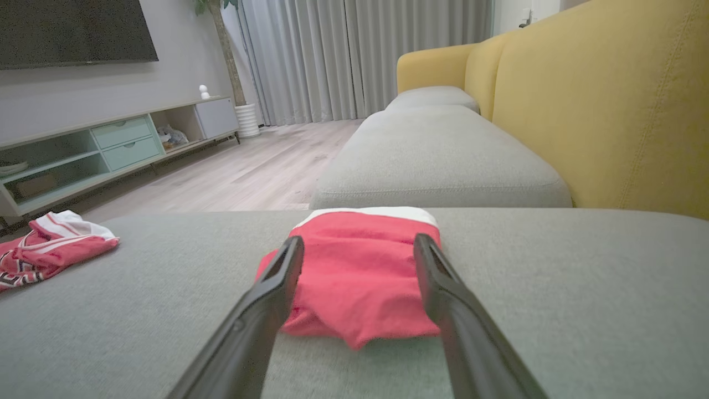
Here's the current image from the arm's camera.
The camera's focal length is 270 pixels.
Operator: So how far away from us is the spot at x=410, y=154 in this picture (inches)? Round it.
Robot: around 26 inches
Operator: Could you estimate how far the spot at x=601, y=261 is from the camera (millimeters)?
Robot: around 254 millimeters
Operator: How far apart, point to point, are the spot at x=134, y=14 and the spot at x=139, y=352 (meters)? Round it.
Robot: around 3.05 meters
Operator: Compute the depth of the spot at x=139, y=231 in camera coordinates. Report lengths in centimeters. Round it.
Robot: around 44 centimeters
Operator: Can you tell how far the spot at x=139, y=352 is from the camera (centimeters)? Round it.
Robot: around 22 centimeters
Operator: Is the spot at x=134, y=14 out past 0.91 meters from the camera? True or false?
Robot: true
